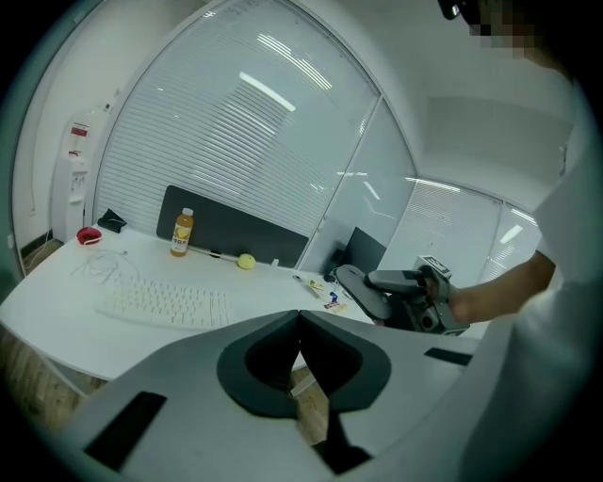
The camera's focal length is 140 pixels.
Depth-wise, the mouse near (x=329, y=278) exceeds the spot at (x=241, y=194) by 325 mm.
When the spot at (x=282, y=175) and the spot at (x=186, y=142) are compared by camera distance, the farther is the spot at (x=282, y=175).
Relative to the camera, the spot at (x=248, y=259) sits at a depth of 621 mm.
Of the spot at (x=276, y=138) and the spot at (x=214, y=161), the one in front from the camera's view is the spot at (x=214, y=161).
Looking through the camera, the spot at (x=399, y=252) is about 1412 mm away.
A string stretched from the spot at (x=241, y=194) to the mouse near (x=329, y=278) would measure 716 mm.
